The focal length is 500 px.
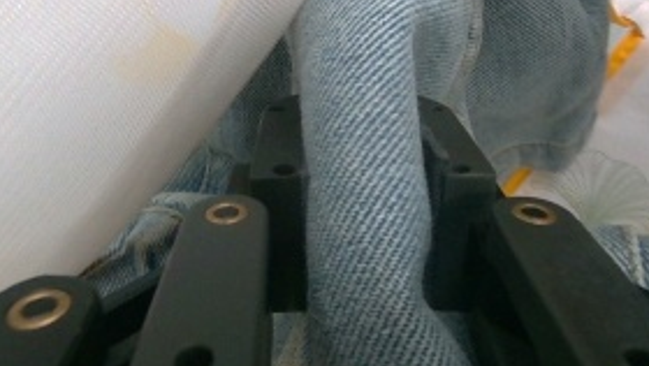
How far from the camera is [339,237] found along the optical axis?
7.8cm

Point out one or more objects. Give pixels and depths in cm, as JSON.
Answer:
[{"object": "lifted bag fabric", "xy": [61, 47], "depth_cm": 10.5}, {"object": "denim", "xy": [374, 221], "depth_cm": 7.7}]

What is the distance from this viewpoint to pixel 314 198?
3.20 inches

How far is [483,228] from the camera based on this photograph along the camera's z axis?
3.10 inches

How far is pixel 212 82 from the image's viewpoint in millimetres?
106

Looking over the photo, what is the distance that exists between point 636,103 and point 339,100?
25.9 centimetres

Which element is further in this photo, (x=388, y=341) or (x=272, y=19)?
(x=272, y=19)

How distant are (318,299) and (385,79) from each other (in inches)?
1.45

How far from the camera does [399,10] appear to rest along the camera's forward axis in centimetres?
8.6

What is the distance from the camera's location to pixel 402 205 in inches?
3.04

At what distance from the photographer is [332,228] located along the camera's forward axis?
0.08 meters

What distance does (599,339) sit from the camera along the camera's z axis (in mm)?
55

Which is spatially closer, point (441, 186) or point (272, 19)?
point (441, 186)

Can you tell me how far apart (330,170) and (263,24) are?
40 mm

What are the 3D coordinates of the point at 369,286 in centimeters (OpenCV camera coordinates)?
(0.7, 1.5, 7.6)

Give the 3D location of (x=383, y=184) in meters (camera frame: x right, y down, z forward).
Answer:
(0.009, 0.000, 0.078)

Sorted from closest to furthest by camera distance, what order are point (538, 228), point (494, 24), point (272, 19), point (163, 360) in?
point (163, 360) → point (538, 228) → point (272, 19) → point (494, 24)

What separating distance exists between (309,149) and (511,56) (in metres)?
0.09
